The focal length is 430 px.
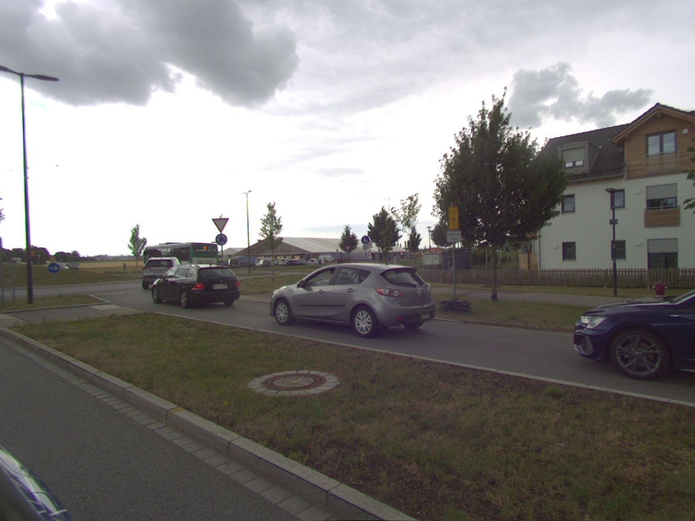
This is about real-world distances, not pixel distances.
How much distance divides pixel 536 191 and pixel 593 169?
15.0m

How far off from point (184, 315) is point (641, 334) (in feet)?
37.7

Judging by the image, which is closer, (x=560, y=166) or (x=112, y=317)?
(x=112, y=317)

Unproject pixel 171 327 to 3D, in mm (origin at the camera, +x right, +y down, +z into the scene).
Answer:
(-3839, 1430, 9695)

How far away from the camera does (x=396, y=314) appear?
8057 mm

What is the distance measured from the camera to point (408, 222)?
129 feet

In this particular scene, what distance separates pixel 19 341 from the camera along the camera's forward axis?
8.70m

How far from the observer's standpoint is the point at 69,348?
7.33 meters

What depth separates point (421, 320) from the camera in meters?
8.24

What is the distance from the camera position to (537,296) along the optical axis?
17541mm

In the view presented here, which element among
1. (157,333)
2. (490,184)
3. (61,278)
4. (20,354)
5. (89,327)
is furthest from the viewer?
(61,278)

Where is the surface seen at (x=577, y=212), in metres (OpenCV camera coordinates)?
(14.08, -2.83, 25.89)

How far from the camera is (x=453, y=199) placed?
47.1 ft

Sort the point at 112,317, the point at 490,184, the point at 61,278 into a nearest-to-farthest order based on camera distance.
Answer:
the point at 112,317 → the point at 490,184 → the point at 61,278

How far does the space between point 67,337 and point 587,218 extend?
1036 inches

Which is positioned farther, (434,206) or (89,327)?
(434,206)

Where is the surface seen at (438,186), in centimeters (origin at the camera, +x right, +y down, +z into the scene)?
(316, -249, 1487)

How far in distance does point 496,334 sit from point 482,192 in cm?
626

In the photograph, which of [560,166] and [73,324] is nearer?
[73,324]

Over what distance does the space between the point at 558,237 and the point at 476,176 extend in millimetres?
15926

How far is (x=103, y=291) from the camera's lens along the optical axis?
24.1 meters

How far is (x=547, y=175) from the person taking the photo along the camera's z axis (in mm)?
13910

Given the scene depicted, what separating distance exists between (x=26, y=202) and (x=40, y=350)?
1125 cm
